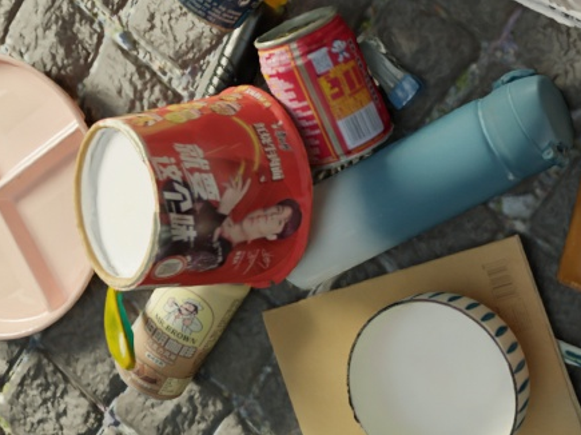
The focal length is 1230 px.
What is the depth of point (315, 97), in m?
0.790
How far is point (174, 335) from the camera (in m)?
0.865
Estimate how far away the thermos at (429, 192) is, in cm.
81.6
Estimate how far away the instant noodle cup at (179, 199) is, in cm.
79.5
